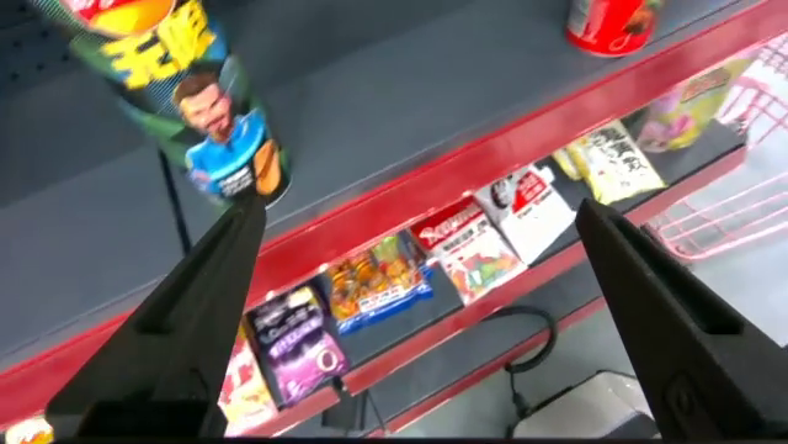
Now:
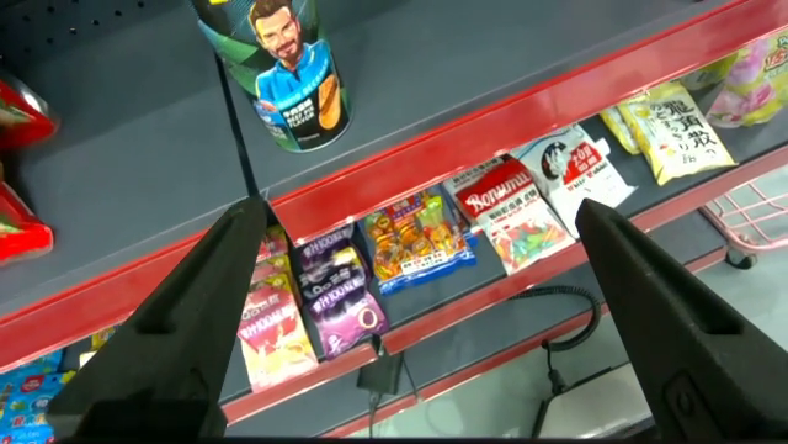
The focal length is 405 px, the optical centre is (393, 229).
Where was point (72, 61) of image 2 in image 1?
out of view
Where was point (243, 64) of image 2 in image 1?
[171, 140]
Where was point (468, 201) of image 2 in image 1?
[422, 234]
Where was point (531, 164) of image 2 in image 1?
[481, 195]
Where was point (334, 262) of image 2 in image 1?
[290, 303]
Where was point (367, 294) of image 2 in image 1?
[325, 334]
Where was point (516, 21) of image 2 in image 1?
[451, 76]
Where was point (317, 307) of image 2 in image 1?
[273, 352]
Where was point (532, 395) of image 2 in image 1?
[499, 418]
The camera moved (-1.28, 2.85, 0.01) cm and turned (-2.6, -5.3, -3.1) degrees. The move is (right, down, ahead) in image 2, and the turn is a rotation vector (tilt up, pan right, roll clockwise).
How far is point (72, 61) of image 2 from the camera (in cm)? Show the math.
Same point in image 1: out of view, so can't triangulate
Depth ~ 41.1 cm
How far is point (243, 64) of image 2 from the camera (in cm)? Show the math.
Same point in image 1: (171, 140)
Lens distortion: small
Without the rotation = (171, 140) rotated by (2.6, 5.3, 3.1) degrees = (221, 114)
Shift in y = 114 - 64 = 50 px
Pixels from centre = 114 - 229 = -115 px
Depth = (focal length * move down - pixels from centre * move ahead) / shift = (405 * 2.85 - (-115) * 0.01) / 50 = (1154.25 - (-1.15)) / 50 = 1155.4 / 50 = 23.1 cm
